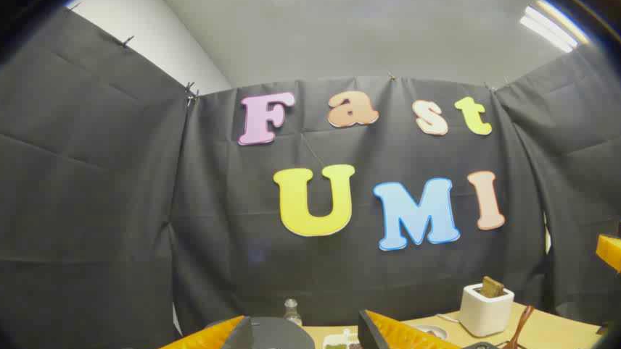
**Question:** Tell me the distance between the camera and pixel (302, 111). (in centimeters) Digits only.
**Answer:** 118.5

**Question:** Tell me the distance between the camera and pixel (427, 101). (in centimeters) Digits only.
**Answer:** 108.9

**Question:** Tell me the distance between the camera and pixel (237, 129). (in centimeters) Digits only.
**Answer:** 118.9

